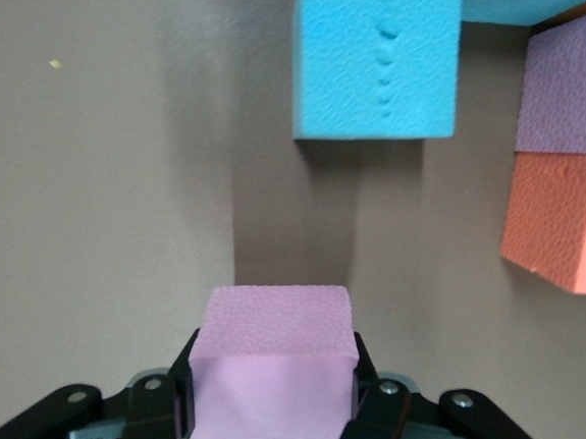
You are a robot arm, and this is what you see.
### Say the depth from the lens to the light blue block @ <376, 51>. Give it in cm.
about 14 cm

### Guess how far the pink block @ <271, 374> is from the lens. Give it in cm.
about 12 cm

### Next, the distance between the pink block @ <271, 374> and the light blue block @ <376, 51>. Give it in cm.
about 12 cm

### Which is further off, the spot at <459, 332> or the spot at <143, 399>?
the spot at <459, 332>

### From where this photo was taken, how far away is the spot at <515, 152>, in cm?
about 21 cm

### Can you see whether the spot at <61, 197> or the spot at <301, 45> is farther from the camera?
the spot at <61, 197>

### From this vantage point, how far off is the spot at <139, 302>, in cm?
about 22 cm

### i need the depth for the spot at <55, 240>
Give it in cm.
about 21 cm

